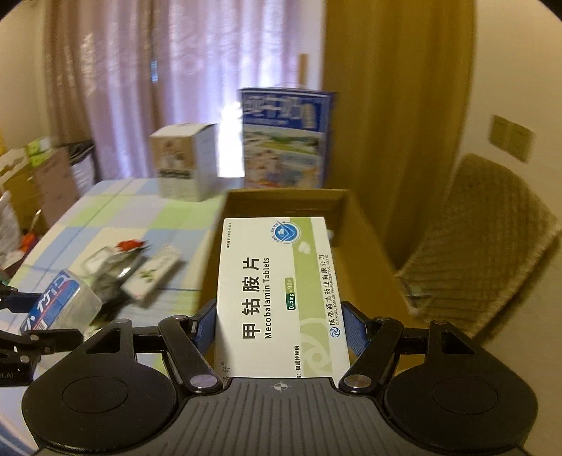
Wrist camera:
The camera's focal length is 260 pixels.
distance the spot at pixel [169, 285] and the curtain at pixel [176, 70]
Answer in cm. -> around 136.8 centimetres
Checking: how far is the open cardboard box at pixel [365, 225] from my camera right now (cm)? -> around 36.5 centimetres
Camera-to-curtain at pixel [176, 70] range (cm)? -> around 119.1 centimetres
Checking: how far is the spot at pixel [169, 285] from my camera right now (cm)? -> around 43.1 centimetres
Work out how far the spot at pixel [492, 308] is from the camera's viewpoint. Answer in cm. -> around 47.3 centimetres
